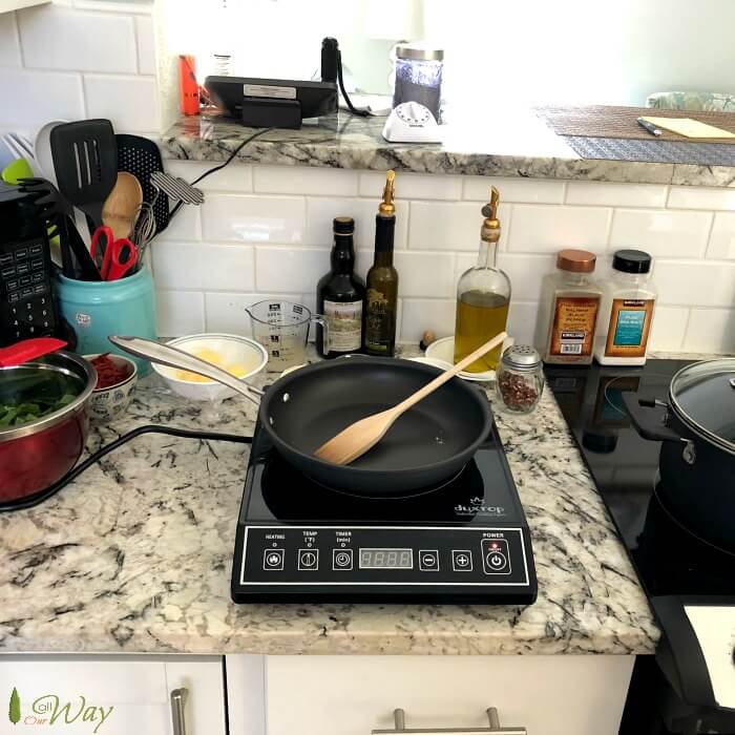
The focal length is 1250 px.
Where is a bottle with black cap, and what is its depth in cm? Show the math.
Position in the image: (341, 296)
Opposite edges: (338, 356), (343, 217)
Size in pixels = sqrt((343 - 338)^2 + (356 - 217)^2) = 139 px
Real size: about 19.9 cm
Depth = focal length * real size / size in pixels = 1250 * 19.9 / 139 = 179.0 cm
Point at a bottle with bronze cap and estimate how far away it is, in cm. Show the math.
Position in the image: (482, 296)
Opposite edges: (474, 372), (495, 187)
Size in pixels = sqrt((495 - 474)^2 + (372 - 187)^2) = 186 px
Real size: about 26.6 cm
Depth = focal length * real size / size in pixels = 1250 * 26.6 / 186 = 178.8 cm
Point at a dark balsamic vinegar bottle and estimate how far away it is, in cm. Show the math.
Position in the image: (382, 280)
Opposite edges: (378, 354), (389, 171)
Size in pixels = sqrt((389 - 378)^2 + (354 - 171)^2) = 183 px
Real size: about 26.4 cm
Depth = focal length * real size / size in pixels = 1250 * 26.4 / 183 = 180.3 cm
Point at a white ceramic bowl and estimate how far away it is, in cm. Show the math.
Position in the image: (228, 355)
Opposite edges: (164, 379), (263, 348)
Size in pixels = sqrt((263 - 164)^2 + (379 - 348)^2) = 104 px
Real size: about 14.9 cm
Depth = focal length * real size / size in pixels = 1250 * 14.9 / 104 = 179.1 cm
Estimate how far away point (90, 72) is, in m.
1.72
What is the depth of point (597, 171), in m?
1.78
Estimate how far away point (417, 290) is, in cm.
188.4
